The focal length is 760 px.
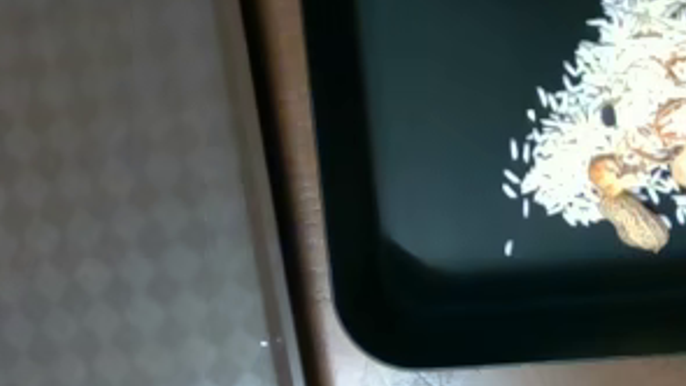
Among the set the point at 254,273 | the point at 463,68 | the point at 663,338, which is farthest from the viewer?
the point at 254,273

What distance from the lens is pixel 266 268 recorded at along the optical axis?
0.922 feet

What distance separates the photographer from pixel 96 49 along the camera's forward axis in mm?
287

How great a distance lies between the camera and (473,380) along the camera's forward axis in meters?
0.270

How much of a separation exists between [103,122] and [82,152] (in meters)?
0.014

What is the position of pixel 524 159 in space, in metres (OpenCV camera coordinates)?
(0.063, -0.012, 0.257)

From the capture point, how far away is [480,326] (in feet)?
0.859

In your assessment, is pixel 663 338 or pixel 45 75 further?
pixel 45 75

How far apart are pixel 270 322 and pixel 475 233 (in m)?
0.083

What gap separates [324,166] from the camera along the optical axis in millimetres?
259

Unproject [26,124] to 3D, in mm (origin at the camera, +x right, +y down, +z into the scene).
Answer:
(-117, -25, 295)

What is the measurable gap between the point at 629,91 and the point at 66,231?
21.2 centimetres

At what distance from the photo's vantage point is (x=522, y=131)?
25.6cm

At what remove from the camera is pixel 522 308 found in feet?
0.859

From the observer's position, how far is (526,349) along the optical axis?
0.818ft

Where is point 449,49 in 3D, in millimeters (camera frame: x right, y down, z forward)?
(37, -49, 260)

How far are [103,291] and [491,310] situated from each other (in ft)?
0.482

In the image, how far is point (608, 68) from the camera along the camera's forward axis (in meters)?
0.247

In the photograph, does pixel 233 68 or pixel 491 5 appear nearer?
pixel 491 5

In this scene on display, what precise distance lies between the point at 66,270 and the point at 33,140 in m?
0.050

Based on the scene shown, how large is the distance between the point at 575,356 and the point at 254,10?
0.534ft

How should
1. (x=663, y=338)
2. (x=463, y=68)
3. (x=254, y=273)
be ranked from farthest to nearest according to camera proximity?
(x=254, y=273) → (x=463, y=68) → (x=663, y=338)

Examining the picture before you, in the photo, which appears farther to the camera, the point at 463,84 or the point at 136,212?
the point at 136,212
